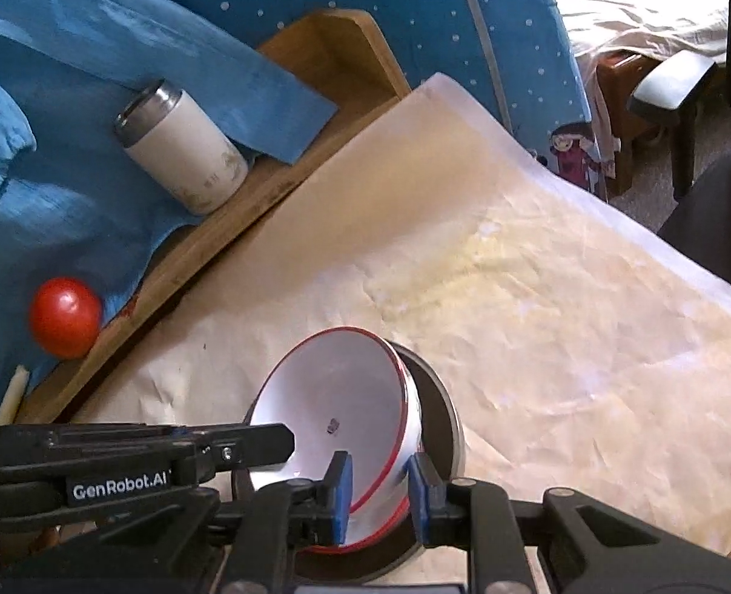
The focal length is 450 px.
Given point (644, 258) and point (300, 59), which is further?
point (300, 59)

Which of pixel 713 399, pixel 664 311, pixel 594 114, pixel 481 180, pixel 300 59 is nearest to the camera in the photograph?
pixel 713 399

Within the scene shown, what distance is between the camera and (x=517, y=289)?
260 mm

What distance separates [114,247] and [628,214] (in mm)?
1169

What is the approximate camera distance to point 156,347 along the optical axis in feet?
1.258

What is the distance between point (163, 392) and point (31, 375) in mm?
181

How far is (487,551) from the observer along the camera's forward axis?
0.063 meters

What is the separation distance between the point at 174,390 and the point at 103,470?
10.34 inches

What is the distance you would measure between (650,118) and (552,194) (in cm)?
30.5

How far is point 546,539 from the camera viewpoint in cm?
7.7

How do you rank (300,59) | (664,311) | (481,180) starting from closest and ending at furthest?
(664,311) < (481,180) < (300,59)

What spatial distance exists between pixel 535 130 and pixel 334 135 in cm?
27.9

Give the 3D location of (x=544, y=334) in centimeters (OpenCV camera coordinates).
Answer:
(9.9, 1.9, 23.6)

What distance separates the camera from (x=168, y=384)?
361mm

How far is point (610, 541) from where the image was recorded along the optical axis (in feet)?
0.213

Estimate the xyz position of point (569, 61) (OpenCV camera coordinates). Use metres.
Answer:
(0.212, -0.259, 0.399)

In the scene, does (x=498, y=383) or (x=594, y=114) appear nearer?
(x=498, y=383)

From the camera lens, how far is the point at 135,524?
70mm

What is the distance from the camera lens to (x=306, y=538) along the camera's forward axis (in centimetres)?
8.7

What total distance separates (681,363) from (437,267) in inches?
6.58

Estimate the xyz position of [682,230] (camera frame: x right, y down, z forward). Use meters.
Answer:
(0.461, -0.113, 0.537)

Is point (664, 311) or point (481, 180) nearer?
point (664, 311)

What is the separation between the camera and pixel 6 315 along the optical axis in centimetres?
33.7
